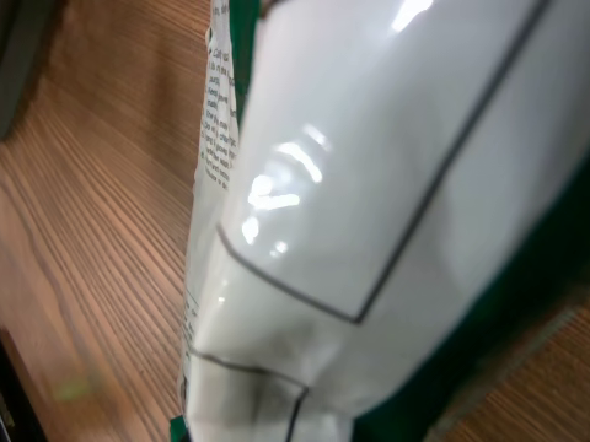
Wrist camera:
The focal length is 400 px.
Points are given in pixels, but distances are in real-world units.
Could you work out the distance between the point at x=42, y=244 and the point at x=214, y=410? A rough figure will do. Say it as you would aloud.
thirty-seven centimetres
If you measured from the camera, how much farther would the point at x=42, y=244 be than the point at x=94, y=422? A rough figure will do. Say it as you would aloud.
six centimetres
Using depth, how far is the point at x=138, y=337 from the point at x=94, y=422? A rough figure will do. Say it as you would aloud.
nine centimetres
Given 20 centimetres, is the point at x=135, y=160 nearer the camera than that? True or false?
false
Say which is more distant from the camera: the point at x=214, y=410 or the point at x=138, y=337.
the point at x=138, y=337
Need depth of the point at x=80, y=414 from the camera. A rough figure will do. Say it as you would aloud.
thirty-one centimetres
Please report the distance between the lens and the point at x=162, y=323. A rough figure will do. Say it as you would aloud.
twenty-six centimetres
